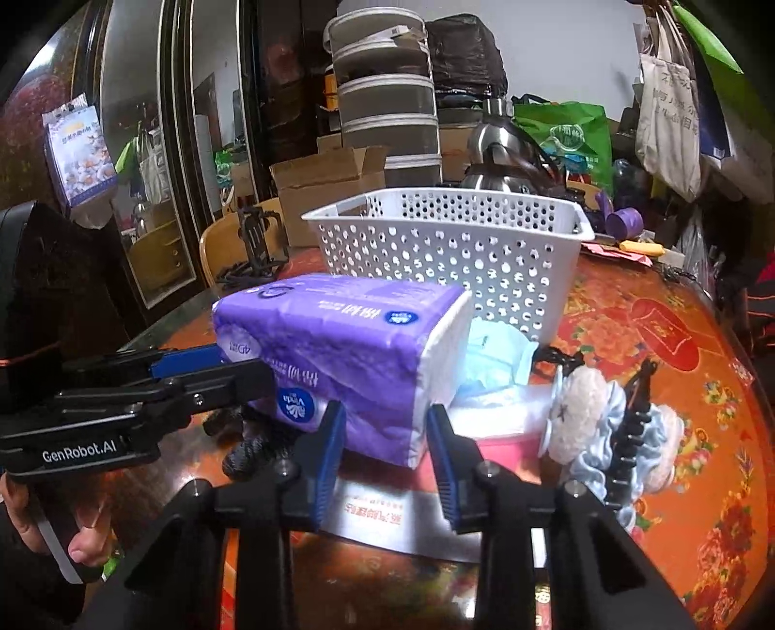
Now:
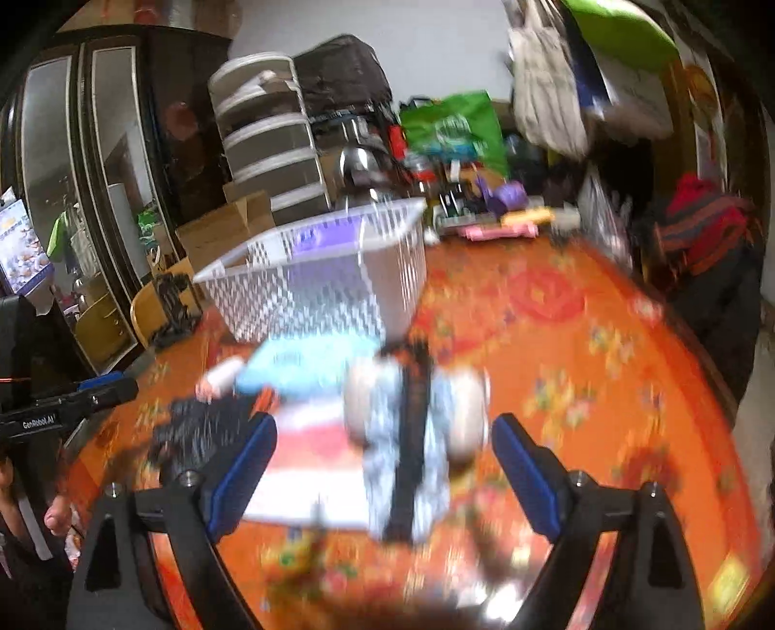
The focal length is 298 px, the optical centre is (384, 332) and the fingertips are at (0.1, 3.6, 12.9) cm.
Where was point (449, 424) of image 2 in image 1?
[655, 461]
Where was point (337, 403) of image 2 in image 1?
[510, 411]
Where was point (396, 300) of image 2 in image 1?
[562, 302]
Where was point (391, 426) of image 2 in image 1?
[608, 457]
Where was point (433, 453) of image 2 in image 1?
[633, 492]
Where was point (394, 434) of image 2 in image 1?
[606, 465]
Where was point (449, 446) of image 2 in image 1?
[646, 486]
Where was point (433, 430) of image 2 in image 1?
[637, 468]
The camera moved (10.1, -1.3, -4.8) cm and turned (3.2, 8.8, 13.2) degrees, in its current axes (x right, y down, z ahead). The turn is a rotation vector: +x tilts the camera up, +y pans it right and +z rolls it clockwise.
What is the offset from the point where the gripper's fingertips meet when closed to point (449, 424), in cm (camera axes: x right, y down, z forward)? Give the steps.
Same point in image 1: (655, 461)
Lens distortion: too large to triangulate
Depth: about 16.3 cm
Right of the camera: about 3.7 cm
Down from the camera: about 5.3 cm
Offset = (right, down, depth) - fingertips = (3.7, 5.3, 16.3) - (0.1, 3.6, 12.9) = (3.6, 1.7, 3.4) cm
If I closed now, would that point be between the fingertips? no
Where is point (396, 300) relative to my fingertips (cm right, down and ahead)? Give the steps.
Same point in image 1: (562, 302)
Lens distortion: too large to triangulate
Depth: about 30.7 cm
Right of the camera = (x - centre x) * depth / focal length = (396 - 384) * 30.7 / 298 = 1.2 cm
Down from the camera = (y - centre y) * depth / focal length = (300 - 332) * 30.7 / 298 = -3.3 cm
Offset = (right, down, depth) - fingertips = (1.2, -3.3, 30.7) - (0.1, 3.6, 12.9) = (1.1, -6.9, 17.8) cm
If I closed now, would that point be between the fingertips? no
